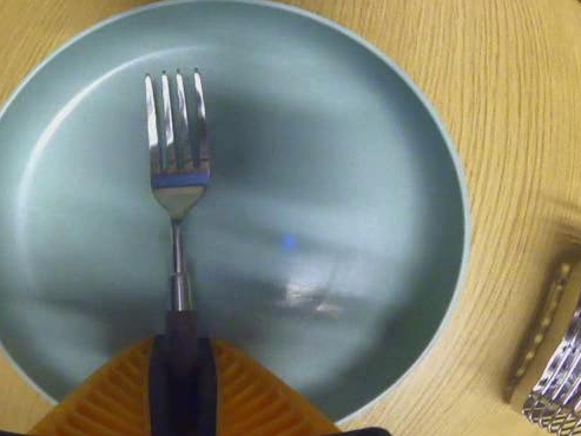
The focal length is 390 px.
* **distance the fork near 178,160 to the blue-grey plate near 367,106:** 8.2 centimetres
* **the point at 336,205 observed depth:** 15.4 centimetres
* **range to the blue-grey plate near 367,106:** 15.2 centimetres
